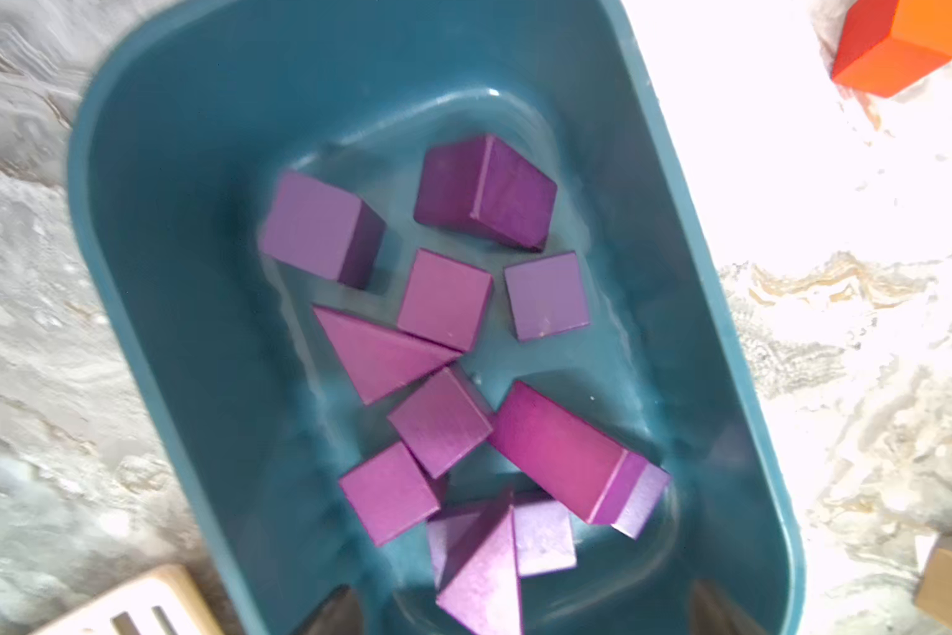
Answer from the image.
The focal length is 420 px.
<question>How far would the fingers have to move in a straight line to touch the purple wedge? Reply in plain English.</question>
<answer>5.6 cm.</answer>
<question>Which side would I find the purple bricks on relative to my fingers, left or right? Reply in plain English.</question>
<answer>For the purple bricks, it's left.</answer>
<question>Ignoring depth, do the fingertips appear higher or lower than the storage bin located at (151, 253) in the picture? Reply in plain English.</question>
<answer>In the picture, the fingertips appear lower than the storage bin located at (151, 253).</answer>
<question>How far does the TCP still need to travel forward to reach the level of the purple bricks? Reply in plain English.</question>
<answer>Looks like 8.4 cm.</answer>
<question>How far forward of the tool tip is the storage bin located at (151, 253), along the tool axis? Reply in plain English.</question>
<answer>6.6 cm forward.</answer>
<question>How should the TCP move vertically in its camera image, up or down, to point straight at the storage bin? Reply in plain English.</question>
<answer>I'd say up.</answer>
